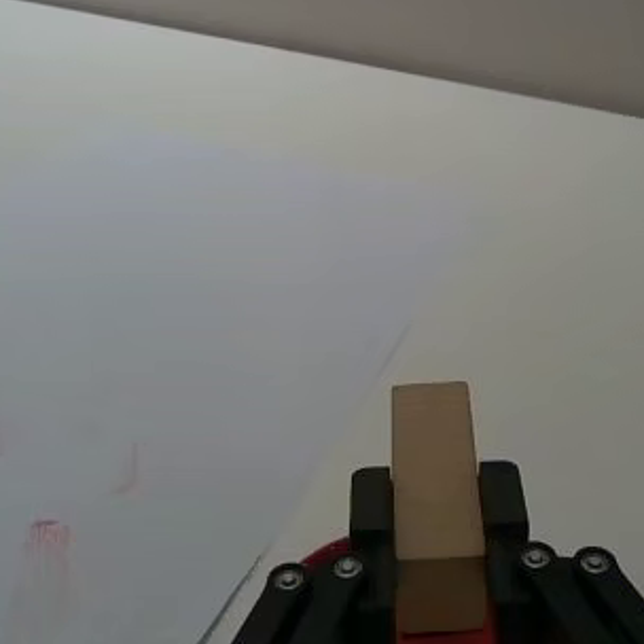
Query: Is the stamp seen at (437, 498) small enough across to fit a 0.8 cm opening? (yes/no)
Result: No
Query: I need the length of the stamp seen at (437, 498). Round it.
Result: Approx. 5 cm
Query: Given the stamp seen at (437, 498) and the paper seen at (98, 318), return the one farther from the camera.
Result: The paper
Query: Can you estimate how far the stamp seen at (437, 498) is from the paper seen at (98, 318)? Round it.
Result: Approx. 19 cm
